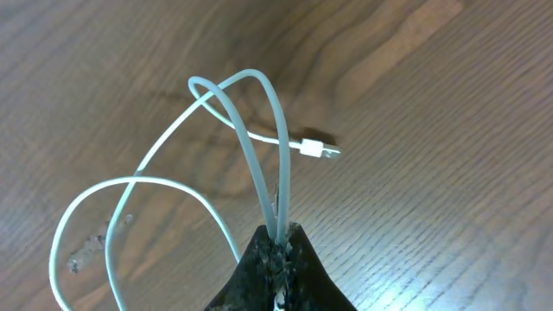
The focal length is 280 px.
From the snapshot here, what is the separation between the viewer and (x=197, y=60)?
218 millimetres

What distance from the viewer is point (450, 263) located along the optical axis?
18.8 centimetres

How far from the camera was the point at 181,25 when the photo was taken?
0.22 metres

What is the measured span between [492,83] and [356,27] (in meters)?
0.10

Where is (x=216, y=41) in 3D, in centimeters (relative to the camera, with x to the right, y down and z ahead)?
(-4.4, -8.6, 21.5)

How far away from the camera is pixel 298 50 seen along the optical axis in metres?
0.20

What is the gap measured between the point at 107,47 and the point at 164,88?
0.209ft

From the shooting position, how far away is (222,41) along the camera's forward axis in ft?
0.70

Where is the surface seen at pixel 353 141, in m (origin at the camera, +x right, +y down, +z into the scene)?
(0.056, -0.009, 0.198)

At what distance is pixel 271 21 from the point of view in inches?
8.11

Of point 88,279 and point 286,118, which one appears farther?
point 88,279

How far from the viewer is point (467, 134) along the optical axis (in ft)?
0.60

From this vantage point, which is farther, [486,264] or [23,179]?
[23,179]

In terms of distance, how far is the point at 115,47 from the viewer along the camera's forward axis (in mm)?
231

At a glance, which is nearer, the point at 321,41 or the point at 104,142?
the point at 321,41

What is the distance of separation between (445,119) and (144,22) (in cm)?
23.8

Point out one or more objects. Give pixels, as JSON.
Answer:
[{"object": "white cable", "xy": [282, 174]}]

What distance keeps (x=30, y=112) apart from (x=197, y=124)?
0.535 ft
